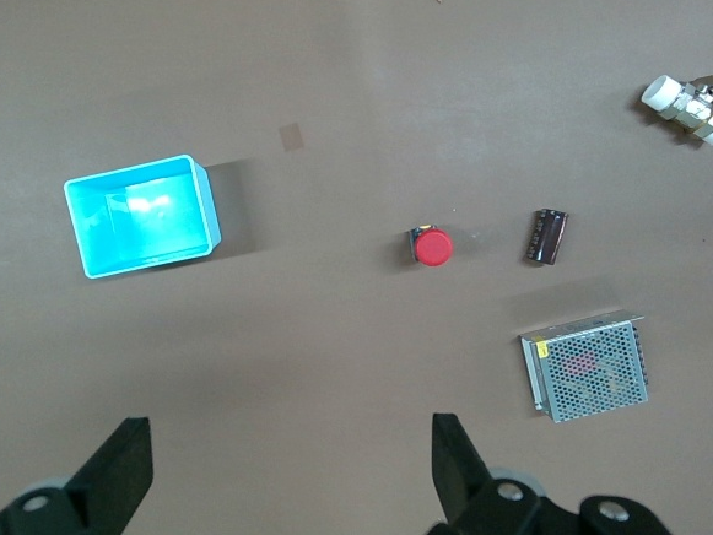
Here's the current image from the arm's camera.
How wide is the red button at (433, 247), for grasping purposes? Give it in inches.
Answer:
Approximately 1.5 in.
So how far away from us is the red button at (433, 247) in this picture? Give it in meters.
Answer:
Approximately 0.492 m.
